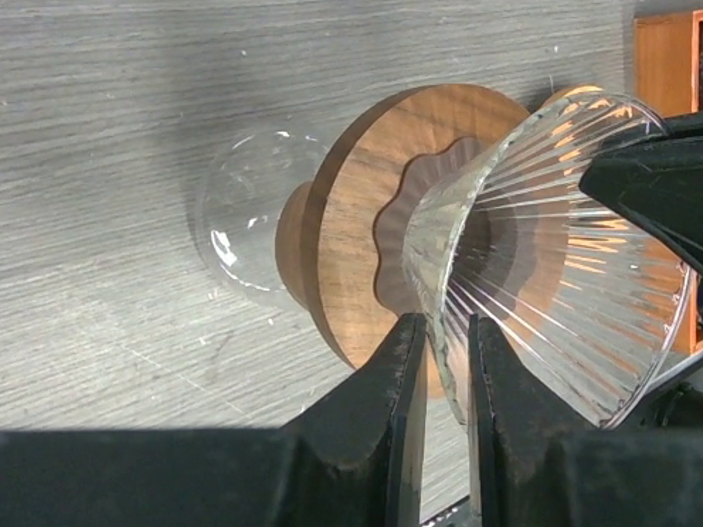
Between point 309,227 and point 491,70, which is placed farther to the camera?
point 491,70

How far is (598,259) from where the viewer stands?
18.9 centimetres

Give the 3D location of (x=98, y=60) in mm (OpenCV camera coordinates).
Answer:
(-100, -82, 265)

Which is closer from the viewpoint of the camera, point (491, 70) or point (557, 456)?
point (557, 456)

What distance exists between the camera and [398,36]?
0.327 m

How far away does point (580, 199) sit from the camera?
18.5 centimetres

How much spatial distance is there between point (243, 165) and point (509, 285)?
154mm

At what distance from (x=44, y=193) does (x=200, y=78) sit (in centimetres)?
8.0

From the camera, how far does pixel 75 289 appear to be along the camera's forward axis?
0.278 metres

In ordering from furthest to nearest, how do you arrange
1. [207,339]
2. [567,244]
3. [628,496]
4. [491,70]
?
[491,70]
[207,339]
[567,244]
[628,496]

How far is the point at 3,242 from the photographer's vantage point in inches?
10.34

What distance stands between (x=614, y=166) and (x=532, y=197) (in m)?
0.038

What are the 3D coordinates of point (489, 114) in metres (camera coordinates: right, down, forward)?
(0.043, -0.046, 0.183)

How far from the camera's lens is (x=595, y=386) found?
0.589ft

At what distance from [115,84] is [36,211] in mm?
60

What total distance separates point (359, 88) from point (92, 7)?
0.123 m

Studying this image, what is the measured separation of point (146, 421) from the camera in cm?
30.5

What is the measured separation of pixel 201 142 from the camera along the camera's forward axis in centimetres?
29.1

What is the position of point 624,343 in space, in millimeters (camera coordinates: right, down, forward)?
(85, 25, 181)

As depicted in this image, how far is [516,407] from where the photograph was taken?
0.086 meters

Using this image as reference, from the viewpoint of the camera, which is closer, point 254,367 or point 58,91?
point 58,91

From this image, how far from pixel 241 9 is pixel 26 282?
148 millimetres

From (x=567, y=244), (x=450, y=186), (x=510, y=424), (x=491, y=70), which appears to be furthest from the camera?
(x=491, y=70)
